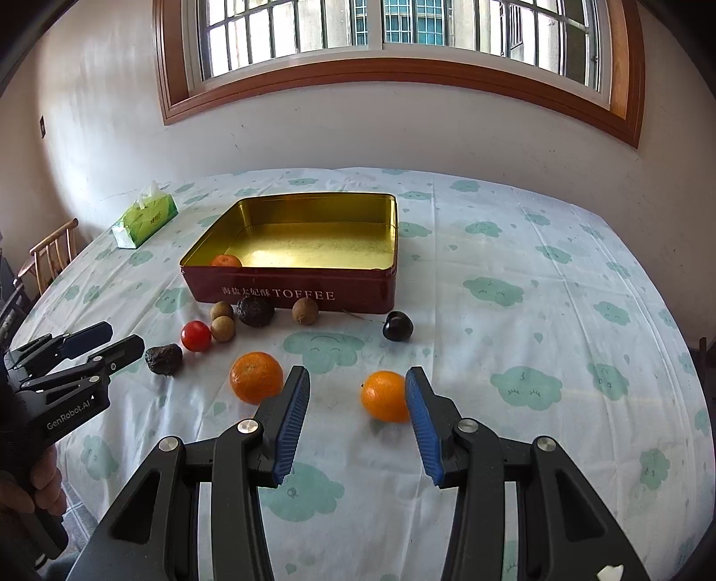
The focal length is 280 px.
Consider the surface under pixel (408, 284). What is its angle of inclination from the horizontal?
About 0°
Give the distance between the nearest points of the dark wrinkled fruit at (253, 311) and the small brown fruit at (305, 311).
About 2.1 cm
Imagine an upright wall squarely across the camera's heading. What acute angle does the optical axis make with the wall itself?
About 48°
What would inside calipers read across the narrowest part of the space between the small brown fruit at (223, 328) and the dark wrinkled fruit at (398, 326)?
About 13.8 cm
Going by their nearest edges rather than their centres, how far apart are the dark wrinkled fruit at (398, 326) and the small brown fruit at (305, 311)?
About 6.1 cm
